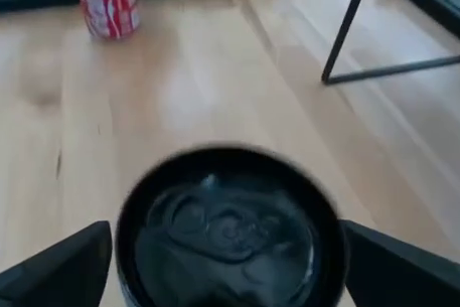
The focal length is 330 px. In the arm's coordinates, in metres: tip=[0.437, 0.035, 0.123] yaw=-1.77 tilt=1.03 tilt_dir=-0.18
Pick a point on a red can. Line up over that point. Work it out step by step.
Red can: at (110, 14)
Spot straight below the gripper: (224, 244)
Offset right in the picture ≈ -0.111 m
Offset up in the picture ≈ 0.334 m
Picture right, in the arm's axes = (cos(yaw), sin(yaw)) = (cos(-1.77), sin(-1.77)) = (-0.198, -0.980)
Picture up, in the arm's axes = (-sin(yaw), cos(yaw)) = (0.980, -0.198)
Move = offset right * picture right + offset up * picture up = -0.111 * (-0.198, -0.980) + 0.334 * (0.980, -0.198) = (0.349, 0.043) m
Target = tip + move = (0.437, 0.035) + (0.349, 0.043) = (0.786, 0.078) m
Length of the move = sqrt(0.349^2 + 0.043^2) = 0.352 m
Lined up before moving (within 0.02 m)? 0.352 >= 0.02, so no
